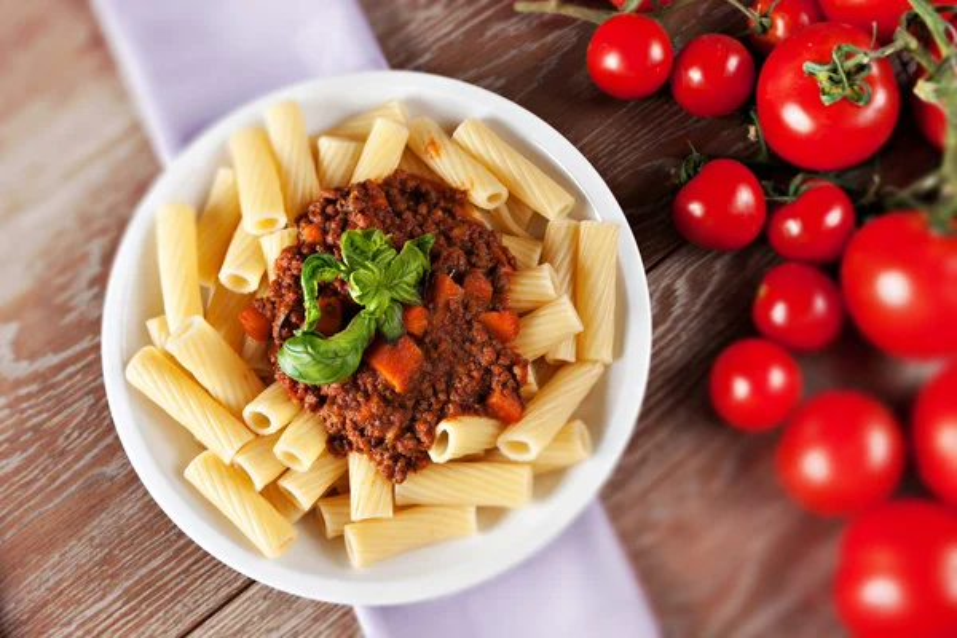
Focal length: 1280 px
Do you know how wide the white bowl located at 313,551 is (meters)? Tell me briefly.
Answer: Probably around 0.236 metres.
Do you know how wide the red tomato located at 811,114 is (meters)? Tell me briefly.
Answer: Probably around 0.060 metres.
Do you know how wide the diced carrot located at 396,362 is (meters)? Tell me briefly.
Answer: Probably around 0.020 metres.
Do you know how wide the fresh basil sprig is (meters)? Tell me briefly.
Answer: Probably around 0.049 metres.
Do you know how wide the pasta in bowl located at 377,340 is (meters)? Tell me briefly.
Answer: Probably around 0.227 metres.
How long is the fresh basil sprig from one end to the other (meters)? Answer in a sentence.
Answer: I'd say 0.078 metres.
